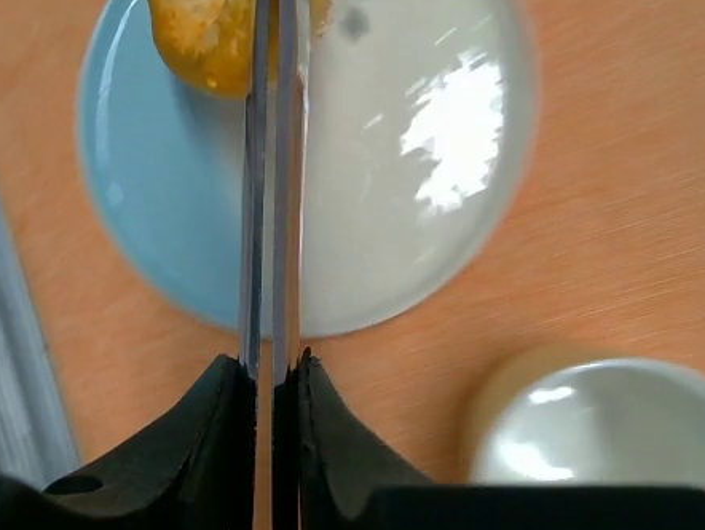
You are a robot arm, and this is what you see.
how far away is the blue plate at pixel column 153, row 197 from the camera in this shot
A rough figure will do. (Use "null" if it's out of view.)
=> Roughly 294 mm from the viewpoint.
How long would a straight line from the point at column 133, row 331 to the point at column 90, row 32 be? A rough figure will do.
=> Somewhere around 151 mm.
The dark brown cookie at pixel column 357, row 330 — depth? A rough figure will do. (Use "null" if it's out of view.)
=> null
